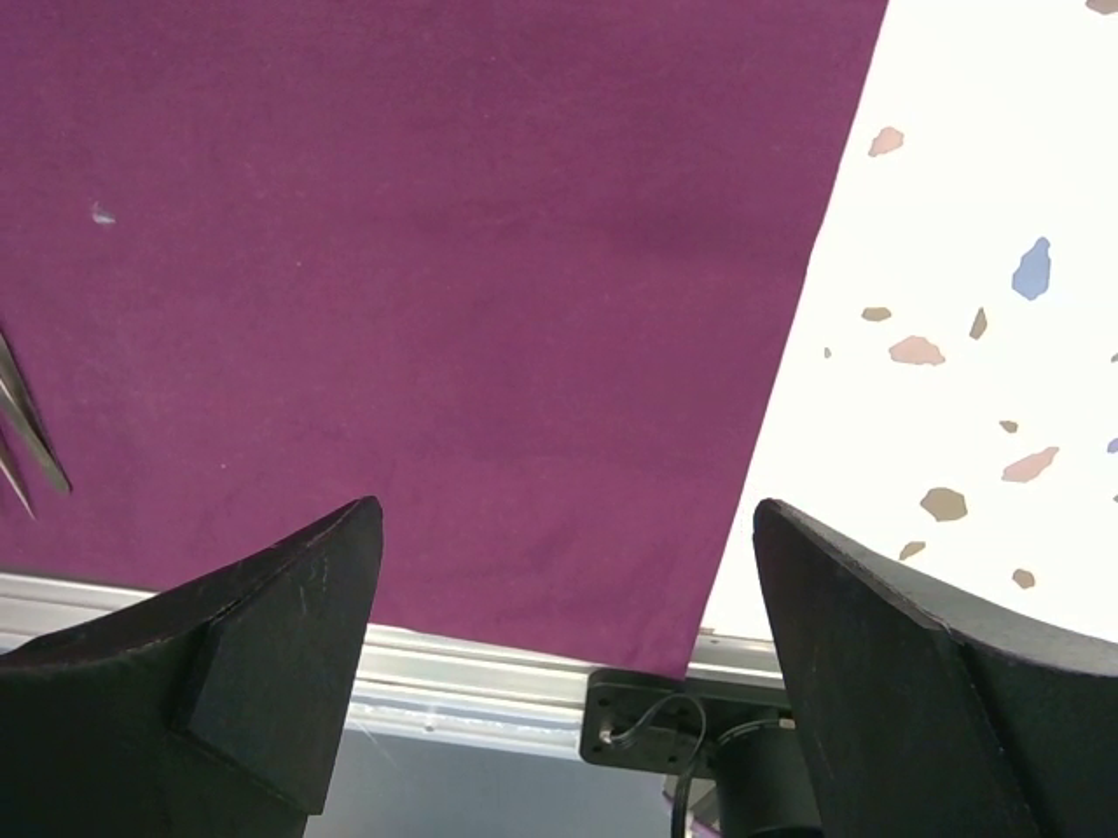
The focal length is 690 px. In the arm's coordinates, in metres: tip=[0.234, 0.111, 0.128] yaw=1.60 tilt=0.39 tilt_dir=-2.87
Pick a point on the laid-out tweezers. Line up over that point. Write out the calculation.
Laid-out tweezers: at (18, 405)
Going straight down, the gripper lands at: (601, 324)
Error right in the picture ~ -0.250 m
Error up in the picture ~ -0.045 m
Picture right, in the arm's axes = (cos(yaw), sin(yaw)) = (cos(1.60), sin(1.60)) = (-0.029, 1.000)
Picture up, in the arm's axes = (-sin(yaw), cos(yaw)) = (-1.000, -0.029)
Move = error right * picture right + error up * picture up = -0.250 * (-0.029, 1.000) + (-0.045) * (-1.000, -0.029) = (0.052, -0.249) m
Target = tip + move = (0.234, 0.111) + (0.052, -0.249) = (0.286, -0.138) m
Distance to move = sqrt(0.052**2 + (-0.249)**2) = 0.254 m
Lined up to begin with (within 0.02 m)? 0.254 >= 0.02, so no
